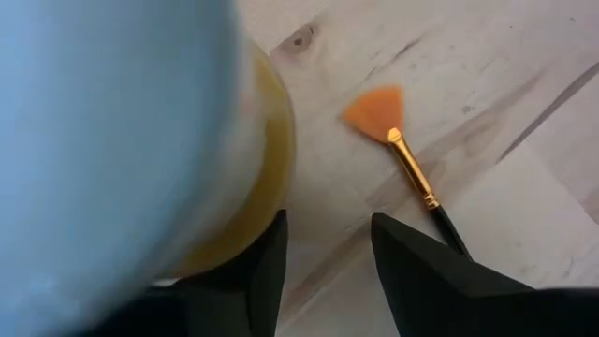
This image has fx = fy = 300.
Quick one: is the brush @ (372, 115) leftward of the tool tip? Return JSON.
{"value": false}
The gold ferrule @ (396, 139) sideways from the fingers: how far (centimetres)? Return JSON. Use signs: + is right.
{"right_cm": 2.2}
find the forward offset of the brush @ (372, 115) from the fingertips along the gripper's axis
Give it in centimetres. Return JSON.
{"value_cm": 0.7}
